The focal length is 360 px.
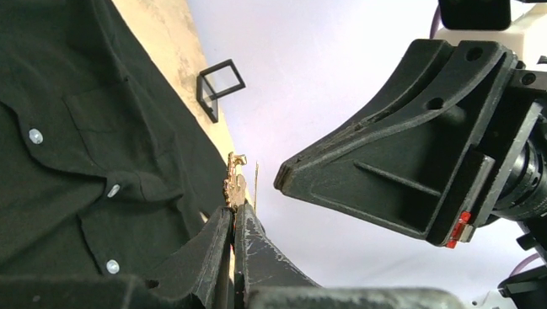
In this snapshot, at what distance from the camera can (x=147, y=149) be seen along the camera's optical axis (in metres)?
0.390

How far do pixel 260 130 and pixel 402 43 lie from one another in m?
0.334

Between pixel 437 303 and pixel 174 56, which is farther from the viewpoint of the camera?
pixel 174 56

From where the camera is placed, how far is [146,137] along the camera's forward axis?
38.6 cm

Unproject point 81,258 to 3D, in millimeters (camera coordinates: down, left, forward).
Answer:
(80, 148, 270)

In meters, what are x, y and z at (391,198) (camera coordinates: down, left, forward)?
(0.022, -0.059, 0.184)

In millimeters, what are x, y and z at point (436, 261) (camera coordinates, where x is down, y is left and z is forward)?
(212, -322, 735)

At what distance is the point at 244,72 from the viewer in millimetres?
785

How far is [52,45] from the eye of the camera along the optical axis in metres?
0.307

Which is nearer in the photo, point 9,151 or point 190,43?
point 9,151

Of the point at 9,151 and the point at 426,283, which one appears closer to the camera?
the point at 9,151

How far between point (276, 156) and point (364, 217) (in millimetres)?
604

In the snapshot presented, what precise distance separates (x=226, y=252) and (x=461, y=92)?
0.136m

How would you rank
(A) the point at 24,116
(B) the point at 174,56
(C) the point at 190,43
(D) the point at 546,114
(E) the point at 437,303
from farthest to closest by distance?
(C) the point at 190,43 > (B) the point at 174,56 > (A) the point at 24,116 > (D) the point at 546,114 > (E) the point at 437,303

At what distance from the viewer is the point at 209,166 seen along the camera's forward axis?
0.580 m

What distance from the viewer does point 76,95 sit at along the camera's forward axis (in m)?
0.319

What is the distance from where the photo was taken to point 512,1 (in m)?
0.188

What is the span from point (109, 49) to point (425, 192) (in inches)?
12.18

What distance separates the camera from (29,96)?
26.7cm

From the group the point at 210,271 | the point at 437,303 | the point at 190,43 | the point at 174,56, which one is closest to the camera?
the point at 437,303

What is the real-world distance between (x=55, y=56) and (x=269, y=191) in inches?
21.41

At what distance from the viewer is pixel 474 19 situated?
0.676ft

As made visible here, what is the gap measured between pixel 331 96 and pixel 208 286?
709mm
